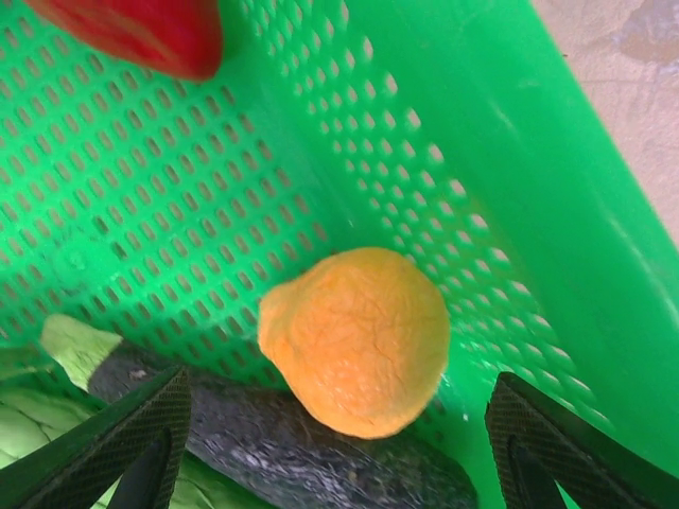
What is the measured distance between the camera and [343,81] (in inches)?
3.73

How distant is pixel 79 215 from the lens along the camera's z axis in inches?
6.05

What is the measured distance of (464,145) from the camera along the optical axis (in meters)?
0.068

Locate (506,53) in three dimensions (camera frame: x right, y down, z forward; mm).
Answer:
(22, -26, 54)

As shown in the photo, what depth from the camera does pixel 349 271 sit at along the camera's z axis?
0.362 feet

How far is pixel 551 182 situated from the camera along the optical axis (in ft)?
0.193

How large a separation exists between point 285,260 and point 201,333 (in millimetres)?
43

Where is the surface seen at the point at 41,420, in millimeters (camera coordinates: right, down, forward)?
(-98, 56, 138)

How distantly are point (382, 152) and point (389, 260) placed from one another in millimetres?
30

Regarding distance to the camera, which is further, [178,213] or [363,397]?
[178,213]

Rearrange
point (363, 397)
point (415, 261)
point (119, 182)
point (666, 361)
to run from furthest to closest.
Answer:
1. point (119, 182)
2. point (415, 261)
3. point (363, 397)
4. point (666, 361)

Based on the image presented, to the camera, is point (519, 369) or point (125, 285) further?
point (125, 285)

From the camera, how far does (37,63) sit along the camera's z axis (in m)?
0.148

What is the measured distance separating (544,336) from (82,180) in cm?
15.8

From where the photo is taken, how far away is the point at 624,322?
0.062m

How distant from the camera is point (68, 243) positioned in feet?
0.509

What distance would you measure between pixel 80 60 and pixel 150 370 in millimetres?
112

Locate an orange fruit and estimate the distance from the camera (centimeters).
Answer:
(355,339), 10.2 centimeters
